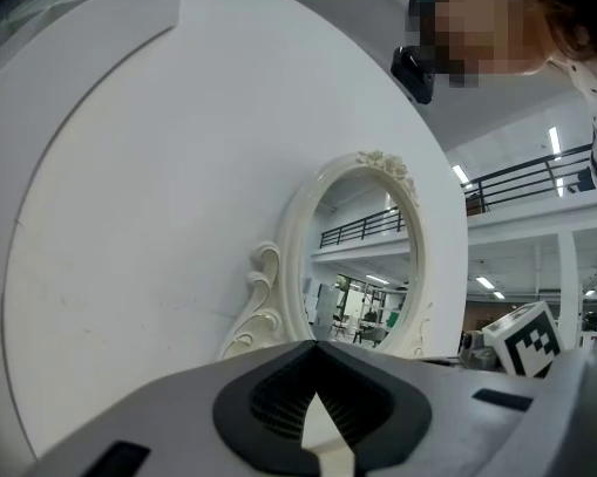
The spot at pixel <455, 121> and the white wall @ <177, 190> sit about 215.5in from each other.
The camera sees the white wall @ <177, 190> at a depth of 13.4in.
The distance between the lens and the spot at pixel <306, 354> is 3.4in.
